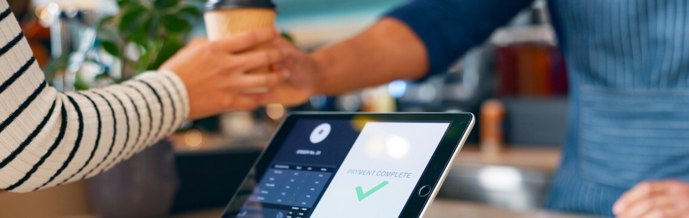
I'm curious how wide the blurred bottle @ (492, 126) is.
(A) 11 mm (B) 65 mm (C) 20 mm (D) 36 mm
(B) 65 mm
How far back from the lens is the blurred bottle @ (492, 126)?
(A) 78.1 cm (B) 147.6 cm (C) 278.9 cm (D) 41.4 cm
(C) 278.9 cm
